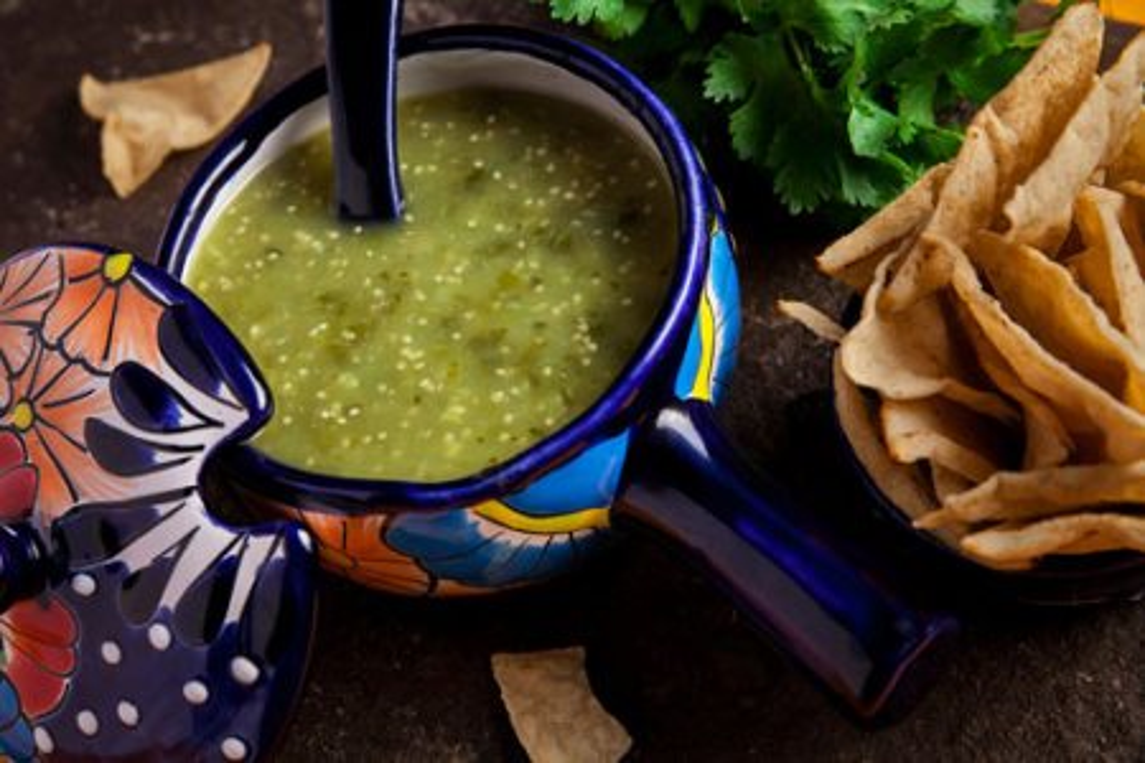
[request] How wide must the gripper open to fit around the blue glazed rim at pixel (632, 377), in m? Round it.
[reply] 0.13 meters
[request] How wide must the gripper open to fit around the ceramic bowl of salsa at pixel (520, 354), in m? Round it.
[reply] 0.13 meters
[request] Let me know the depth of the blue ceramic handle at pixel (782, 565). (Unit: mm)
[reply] 606 millimeters
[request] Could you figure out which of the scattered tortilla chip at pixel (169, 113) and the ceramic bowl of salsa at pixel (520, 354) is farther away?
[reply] the scattered tortilla chip
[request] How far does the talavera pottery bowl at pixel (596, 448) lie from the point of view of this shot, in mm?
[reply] 614 millimeters
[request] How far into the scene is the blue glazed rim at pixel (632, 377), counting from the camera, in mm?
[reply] 614 millimeters
